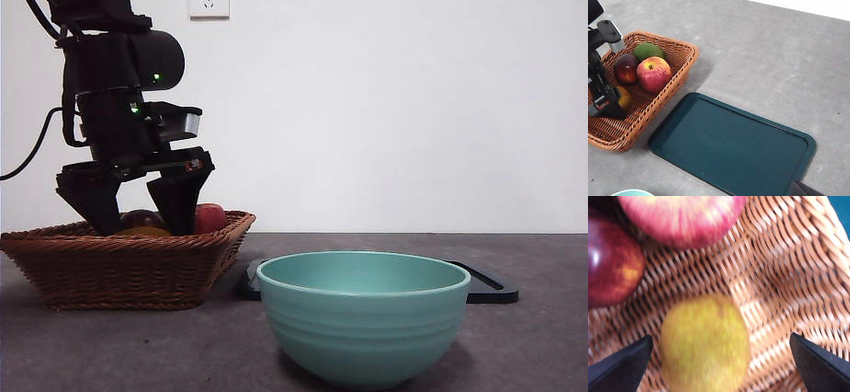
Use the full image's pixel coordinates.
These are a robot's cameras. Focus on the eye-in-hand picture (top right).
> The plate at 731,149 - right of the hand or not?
yes
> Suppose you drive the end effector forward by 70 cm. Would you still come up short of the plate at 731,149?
no
